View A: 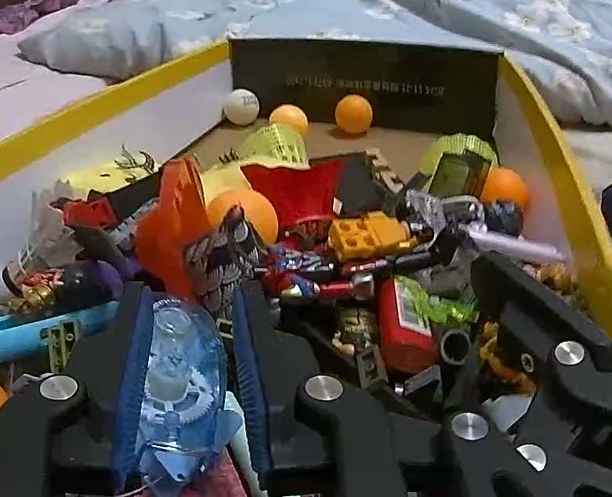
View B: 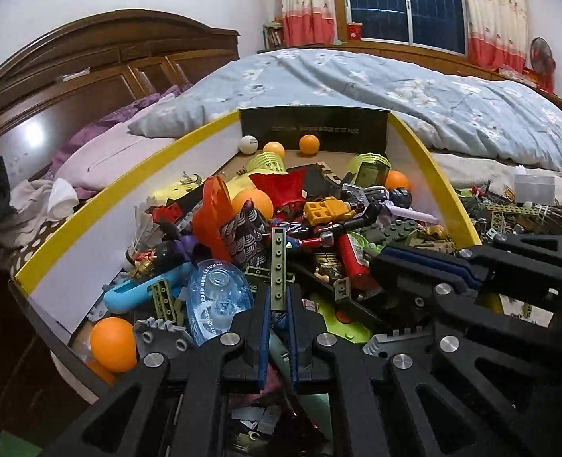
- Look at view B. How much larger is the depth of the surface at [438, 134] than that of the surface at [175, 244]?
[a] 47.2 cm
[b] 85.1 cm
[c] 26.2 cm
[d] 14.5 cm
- c
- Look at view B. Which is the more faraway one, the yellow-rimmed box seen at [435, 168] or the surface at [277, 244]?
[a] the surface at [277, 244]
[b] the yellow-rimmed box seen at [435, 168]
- b
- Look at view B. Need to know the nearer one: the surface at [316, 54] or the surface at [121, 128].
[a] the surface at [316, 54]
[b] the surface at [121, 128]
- b
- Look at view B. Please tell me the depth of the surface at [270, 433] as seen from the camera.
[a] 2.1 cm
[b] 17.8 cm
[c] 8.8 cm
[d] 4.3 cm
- c
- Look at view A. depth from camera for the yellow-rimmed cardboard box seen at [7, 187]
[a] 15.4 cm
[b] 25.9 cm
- b
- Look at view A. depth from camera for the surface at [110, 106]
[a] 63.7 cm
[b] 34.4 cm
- b
